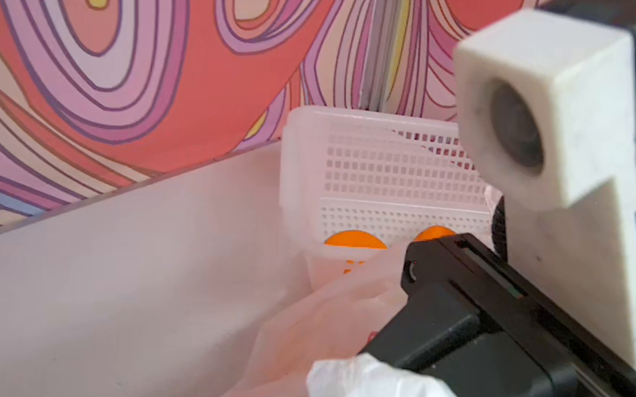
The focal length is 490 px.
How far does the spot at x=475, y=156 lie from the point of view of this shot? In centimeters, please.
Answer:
11.0 cm.
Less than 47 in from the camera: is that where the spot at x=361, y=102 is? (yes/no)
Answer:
Yes.
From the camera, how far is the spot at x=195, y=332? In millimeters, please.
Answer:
438 mm.
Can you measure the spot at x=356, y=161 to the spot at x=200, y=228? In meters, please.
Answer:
0.199 m.
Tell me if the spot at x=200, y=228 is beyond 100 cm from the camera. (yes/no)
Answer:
No.
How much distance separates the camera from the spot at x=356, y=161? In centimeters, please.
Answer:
61.4 cm.
